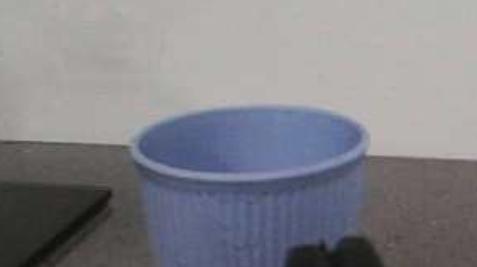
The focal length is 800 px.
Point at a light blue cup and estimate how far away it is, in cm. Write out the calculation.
Pixel: (248, 231)
Endpoints: (155, 266), (356, 227)
Size in pixels = √((356 − 155)² + (266 − 227)²) = 205 px
Real size ≈ 6.8 cm
Depth = focal length × real size / size in pixels = 800 × 6.8 / 205 = 26.5 cm
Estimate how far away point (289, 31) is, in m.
0.575
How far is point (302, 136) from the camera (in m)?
0.310
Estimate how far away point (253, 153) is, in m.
0.314
